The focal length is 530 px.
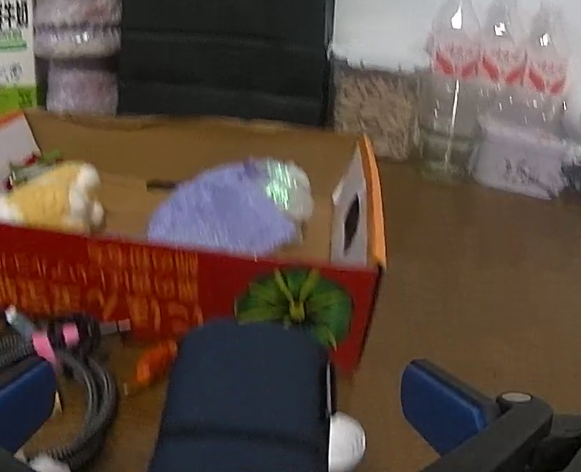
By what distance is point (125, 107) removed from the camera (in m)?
0.646

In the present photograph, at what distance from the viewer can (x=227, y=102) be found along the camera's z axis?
2.051ft

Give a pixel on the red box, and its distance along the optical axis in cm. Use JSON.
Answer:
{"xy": [114, 271], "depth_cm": 26.5}

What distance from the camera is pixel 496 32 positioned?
0.614 m

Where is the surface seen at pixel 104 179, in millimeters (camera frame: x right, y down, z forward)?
(-179, -55, 492)

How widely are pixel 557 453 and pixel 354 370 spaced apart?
0.677 ft

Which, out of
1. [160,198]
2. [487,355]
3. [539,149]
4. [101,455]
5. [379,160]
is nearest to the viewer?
[101,455]

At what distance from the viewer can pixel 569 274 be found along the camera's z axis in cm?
41.8

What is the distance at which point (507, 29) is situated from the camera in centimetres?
61.3

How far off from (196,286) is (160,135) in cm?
24.9

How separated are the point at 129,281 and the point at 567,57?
0.607 m

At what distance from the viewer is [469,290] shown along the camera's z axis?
0.383 m

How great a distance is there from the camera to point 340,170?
1.541 ft

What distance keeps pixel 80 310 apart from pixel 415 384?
8.42 inches

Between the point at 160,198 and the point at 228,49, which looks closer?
the point at 160,198

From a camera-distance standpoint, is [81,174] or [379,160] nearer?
[81,174]

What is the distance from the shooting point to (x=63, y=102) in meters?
0.663

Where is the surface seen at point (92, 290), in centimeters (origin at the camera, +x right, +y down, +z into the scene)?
(-10.6, 3.0, 27.3)
